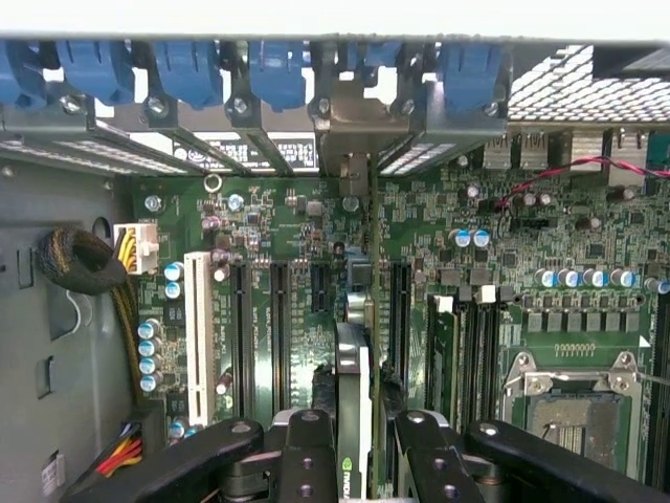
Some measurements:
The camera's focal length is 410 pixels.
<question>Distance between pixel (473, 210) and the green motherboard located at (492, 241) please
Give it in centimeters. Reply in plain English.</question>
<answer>My estimate is 1.9 cm.</answer>
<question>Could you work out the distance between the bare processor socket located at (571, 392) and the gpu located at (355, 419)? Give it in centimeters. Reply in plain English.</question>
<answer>Approximately 14.6 cm.</answer>
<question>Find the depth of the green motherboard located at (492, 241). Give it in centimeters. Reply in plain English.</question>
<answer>Somewhere near 21.3 cm.</answer>
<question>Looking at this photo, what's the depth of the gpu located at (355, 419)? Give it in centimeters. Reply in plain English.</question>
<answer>It's roughly 14.0 cm from the lens.</answer>
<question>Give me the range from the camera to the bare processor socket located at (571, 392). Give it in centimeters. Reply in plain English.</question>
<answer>22.0 cm, roughly.</answer>
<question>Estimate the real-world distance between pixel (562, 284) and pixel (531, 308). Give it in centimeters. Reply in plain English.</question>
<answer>The distance is about 2.0 cm.</answer>
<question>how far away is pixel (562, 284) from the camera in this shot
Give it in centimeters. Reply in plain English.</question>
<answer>Pixel (562, 284) sits about 21.4 cm away.</answer>
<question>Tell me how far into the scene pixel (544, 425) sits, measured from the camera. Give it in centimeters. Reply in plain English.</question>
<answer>Somewhere near 22.1 cm.</answer>
